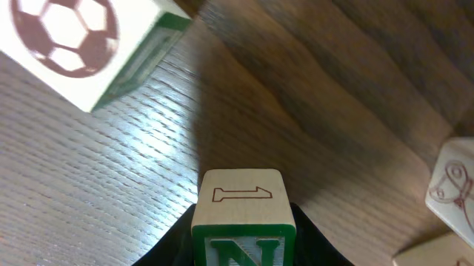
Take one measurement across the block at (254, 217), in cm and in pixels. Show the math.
Real size ≈ 2.9 cm
Edge pixels: (193, 217), (292, 217)
Apparent size = 292 − 193 = 99 px
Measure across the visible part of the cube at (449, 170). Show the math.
Real size ≈ 3.2 cm
Edge pixels: (449, 140), (449, 226)
Apparent size = 226 − 140 = 86 px
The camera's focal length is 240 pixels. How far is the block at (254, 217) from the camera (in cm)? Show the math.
Distance from the camera = focal length × real size / apparent size = 240 × 2.9 / 99 = 7.0 cm
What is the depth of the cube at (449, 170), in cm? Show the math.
Distance from the camera = focal length × real size / apparent size = 240 × 3.2 / 86 = 8.9 cm
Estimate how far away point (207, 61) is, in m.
0.079
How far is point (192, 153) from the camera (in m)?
0.092
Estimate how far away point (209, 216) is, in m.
0.070
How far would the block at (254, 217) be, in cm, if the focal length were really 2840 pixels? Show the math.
Distance from the camera = focal length × real size / apparent size = 2840 × 2.9 / 99 = 83.2 cm
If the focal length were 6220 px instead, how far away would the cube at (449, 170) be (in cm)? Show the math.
Distance from the camera = focal length × real size / apparent size = 6220 × 3.2 / 86 = 231.4 cm
